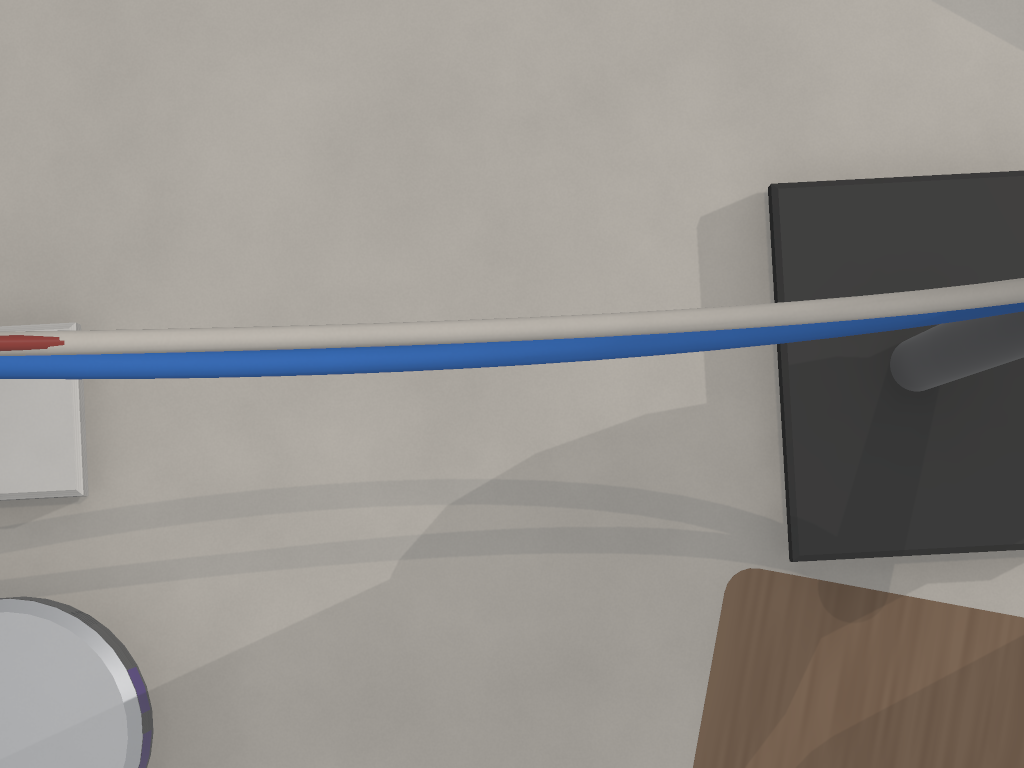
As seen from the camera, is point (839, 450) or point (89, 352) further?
point (839, 450)

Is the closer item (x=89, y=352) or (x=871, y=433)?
(x=89, y=352)

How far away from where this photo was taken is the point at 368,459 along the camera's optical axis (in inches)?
35.16

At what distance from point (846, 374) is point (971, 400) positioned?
0.041 m

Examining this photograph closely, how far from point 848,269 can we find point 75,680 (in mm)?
277

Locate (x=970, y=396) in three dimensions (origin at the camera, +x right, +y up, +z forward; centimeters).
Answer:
(14.7, -0.4, 88.0)

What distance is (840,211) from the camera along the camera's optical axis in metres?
0.883

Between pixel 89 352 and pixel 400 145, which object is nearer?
pixel 89 352

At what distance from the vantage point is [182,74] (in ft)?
2.951

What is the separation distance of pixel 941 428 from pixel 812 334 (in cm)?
22.0

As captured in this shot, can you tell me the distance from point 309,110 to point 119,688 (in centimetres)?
19.7

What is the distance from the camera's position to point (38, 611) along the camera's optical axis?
0.857 meters

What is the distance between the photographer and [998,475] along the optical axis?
87.8 centimetres

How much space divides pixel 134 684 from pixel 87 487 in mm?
69

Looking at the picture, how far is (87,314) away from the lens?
2.937ft

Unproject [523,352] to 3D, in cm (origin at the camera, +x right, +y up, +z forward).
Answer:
(0.3, 0.8, 71.1)

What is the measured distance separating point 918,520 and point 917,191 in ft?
0.346

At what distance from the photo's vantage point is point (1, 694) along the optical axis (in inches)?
33.61

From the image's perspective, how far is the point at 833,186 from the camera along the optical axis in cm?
88.3

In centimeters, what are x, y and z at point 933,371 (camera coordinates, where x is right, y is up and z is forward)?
(12.4, 0.4, 80.9)

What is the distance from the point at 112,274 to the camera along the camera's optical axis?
896 mm
